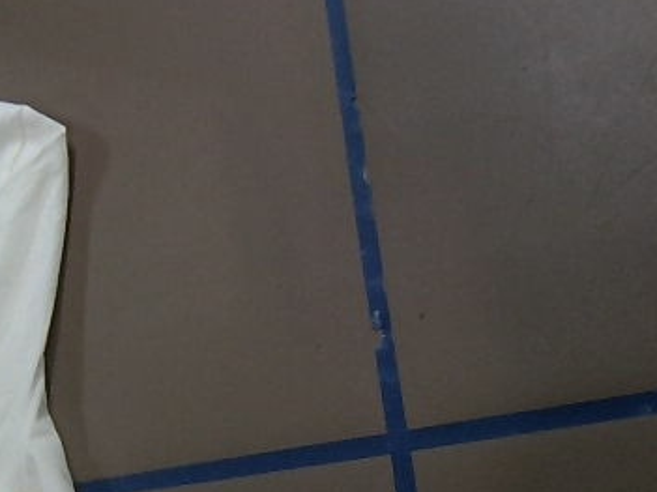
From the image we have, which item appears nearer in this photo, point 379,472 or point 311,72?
point 379,472

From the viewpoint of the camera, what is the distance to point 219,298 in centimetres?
45.0

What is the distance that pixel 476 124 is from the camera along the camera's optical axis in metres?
0.424

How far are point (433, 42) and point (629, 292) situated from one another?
0.159m

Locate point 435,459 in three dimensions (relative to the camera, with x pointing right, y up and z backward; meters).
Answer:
(0.049, -0.098, -0.393)

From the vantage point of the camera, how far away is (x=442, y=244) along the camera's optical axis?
0.416 meters

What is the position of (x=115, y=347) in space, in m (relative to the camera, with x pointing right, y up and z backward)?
(-0.114, -0.054, -0.464)

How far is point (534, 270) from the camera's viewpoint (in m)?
0.398

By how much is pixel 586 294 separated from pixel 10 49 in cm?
37.0

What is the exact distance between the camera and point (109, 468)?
1.470 feet

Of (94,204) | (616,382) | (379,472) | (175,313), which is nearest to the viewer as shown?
(616,382)

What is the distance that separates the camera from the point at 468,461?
15.27 inches

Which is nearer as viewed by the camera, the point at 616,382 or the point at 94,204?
the point at 616,382

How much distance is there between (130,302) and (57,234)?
0.061 metres

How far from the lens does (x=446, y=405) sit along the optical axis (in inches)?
15.64

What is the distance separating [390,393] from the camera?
0.407 meters

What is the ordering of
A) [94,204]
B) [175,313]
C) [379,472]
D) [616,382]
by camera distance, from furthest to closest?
[94,204], [175,313], [379,472], [616,382]

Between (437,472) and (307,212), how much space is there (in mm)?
145

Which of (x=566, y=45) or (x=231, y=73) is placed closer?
(x=566, y=45)

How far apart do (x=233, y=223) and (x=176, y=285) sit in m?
0.045

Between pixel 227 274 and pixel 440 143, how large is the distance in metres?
0.128

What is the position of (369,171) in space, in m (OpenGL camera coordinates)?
(0.021, 0.038, -0.437)

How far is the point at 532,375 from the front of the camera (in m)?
0.387
